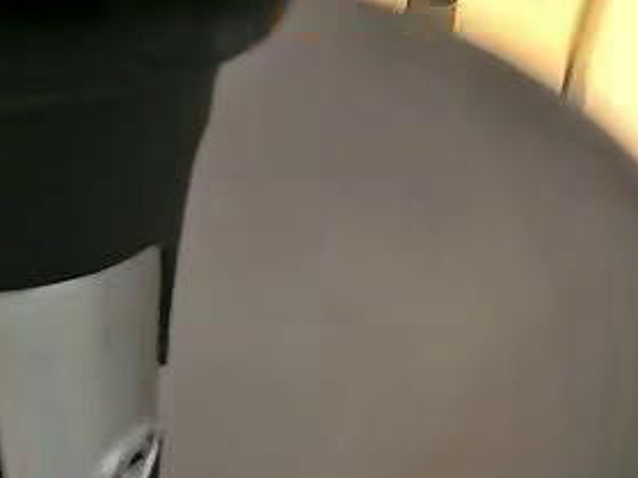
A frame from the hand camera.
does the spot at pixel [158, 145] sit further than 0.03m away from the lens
Yes.
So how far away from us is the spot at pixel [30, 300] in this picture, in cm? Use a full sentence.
Along the camera's viewing axis, the spot at pixel [30, 300] is 7.6cm out.
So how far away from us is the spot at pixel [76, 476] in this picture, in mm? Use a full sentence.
Along the camera's viewing axis, the spot at pixel [76, 476] is 92mm out.
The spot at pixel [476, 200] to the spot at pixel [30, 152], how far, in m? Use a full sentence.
The distance separating the spot at pixel [476, 200] and the spot at pixel [30, 152] is roughly 0.145m.
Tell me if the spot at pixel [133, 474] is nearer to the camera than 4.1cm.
No.
